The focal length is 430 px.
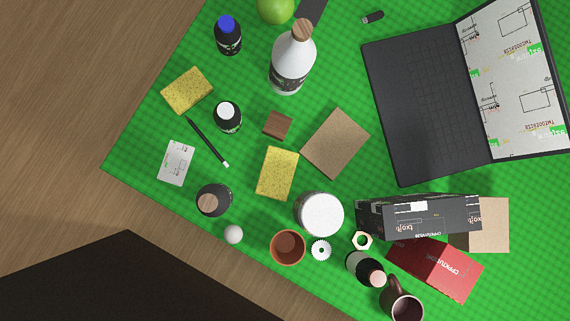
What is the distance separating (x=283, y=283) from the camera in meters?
1.587

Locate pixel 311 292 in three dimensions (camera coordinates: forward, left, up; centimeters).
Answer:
(90.6, -5.5, -27.5)

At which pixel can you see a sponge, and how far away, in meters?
[186, 90], 0.877 meters

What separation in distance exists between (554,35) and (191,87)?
817 mm

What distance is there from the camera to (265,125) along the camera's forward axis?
0.868m

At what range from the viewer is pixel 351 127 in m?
0.907

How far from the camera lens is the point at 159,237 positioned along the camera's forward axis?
1560 mm

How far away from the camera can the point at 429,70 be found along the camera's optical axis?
93.7 cm

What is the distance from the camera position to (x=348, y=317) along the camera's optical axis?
1600 mm

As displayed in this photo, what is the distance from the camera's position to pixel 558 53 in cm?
97.7

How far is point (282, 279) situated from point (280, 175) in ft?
2.666

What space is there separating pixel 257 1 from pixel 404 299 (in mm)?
690

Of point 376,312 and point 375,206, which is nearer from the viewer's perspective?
point 375,206

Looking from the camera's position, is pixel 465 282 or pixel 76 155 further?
pixel 76 155

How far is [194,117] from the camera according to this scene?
0.905 metres

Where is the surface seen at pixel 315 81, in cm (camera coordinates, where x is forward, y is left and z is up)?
(92.9, -6.5, 16.9)

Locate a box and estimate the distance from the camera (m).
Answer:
[334, 144], 0.903 m

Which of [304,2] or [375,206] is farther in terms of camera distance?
[304,2]

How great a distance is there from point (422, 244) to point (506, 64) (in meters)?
0.390

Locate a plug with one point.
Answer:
(373,17)
